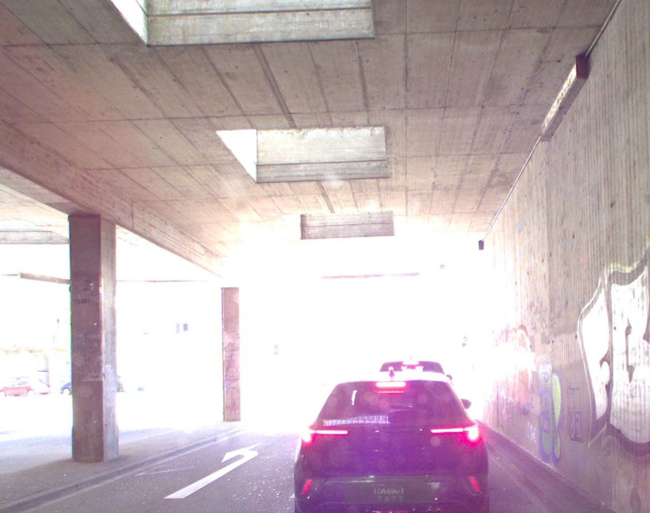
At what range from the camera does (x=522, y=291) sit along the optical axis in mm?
8771

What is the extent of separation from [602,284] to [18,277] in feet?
60.4

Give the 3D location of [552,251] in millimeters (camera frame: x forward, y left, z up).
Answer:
(6903, -3173, 94)

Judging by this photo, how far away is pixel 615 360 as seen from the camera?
4587mm

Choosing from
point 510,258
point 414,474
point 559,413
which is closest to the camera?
point 414,474

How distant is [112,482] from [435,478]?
17.5ft

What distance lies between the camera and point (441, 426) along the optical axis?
4.15 meters

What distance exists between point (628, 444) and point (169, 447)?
878 cm

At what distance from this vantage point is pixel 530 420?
7.82 m

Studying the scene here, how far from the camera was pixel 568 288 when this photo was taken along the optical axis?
245 inches

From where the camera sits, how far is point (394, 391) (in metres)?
4.73

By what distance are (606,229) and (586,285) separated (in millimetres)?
793

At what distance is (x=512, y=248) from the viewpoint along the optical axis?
32.1ft

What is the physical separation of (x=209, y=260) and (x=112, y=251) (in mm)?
4375

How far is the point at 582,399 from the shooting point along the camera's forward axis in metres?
5.51

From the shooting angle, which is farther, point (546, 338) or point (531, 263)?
point (531, 263)

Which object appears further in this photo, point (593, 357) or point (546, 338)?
point (546, 338)

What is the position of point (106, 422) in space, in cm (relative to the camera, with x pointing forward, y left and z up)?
(901, 356, -279)

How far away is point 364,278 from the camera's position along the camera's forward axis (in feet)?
59.2

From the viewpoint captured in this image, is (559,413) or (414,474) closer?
(414,474)

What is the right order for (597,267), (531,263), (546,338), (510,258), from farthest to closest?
(510,258), (531,263), (546,338), (597,267)

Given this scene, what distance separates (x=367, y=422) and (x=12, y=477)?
6.04m

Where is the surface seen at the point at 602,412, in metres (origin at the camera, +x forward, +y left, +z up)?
(4.95, -2.98, -1.60)
